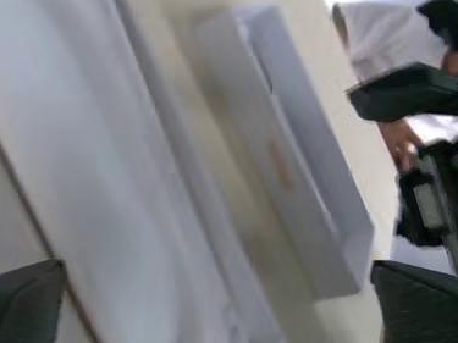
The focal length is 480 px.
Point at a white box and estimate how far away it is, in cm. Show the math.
Location: (285, 128)
Edges: (232, 10), (357, 292)
Size in pixels = sqrt((357 - 232)**2 + (292 - 10)**2) = 308 px
Actual size ~ 19.4 cm
Depth = focal length * actual size / size in pixels = 480 * 19.4 / 308 = 30.2 cm
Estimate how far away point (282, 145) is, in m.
0.30
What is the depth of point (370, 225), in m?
0.37
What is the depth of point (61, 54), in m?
0.16
